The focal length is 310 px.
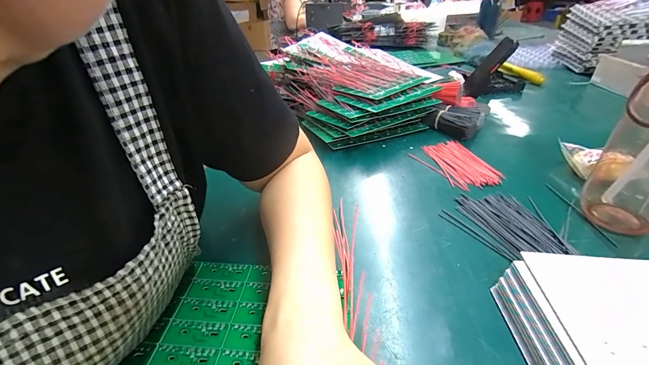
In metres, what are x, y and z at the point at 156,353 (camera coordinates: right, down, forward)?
(-0.123, 0.125, 0.225)

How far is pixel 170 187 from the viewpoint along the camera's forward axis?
207 millimetres

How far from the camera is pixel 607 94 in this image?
716 millimetres

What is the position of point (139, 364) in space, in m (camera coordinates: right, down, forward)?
(-0.132, 0.130, 0.219)

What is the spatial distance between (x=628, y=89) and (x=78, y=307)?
0.964 m

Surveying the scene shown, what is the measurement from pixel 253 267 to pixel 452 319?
0.588ft

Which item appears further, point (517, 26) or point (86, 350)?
point (517, 26)

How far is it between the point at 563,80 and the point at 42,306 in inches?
45.09

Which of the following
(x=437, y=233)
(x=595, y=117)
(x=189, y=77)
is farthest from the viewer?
(x=595, y=117)

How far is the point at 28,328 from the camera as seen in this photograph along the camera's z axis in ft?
0.497

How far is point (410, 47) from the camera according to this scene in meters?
1.130

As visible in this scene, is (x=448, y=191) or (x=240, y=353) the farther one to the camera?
(x=448, y=191)

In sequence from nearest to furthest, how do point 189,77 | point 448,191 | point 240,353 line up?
point 189,77 → point 240,353 → point 448,191

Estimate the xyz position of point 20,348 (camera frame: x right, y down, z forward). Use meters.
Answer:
(-0.148, 0.081, 0.150)

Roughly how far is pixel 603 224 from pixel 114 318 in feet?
1.506

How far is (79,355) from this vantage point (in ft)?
0.537

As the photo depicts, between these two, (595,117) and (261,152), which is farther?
(595,117)

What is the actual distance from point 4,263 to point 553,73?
3.909ft

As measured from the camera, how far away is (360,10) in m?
2.350

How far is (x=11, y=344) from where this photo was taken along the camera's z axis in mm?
147

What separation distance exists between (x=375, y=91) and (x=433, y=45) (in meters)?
0.906

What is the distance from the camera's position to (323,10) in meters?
1.468

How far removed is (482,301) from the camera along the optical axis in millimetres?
266
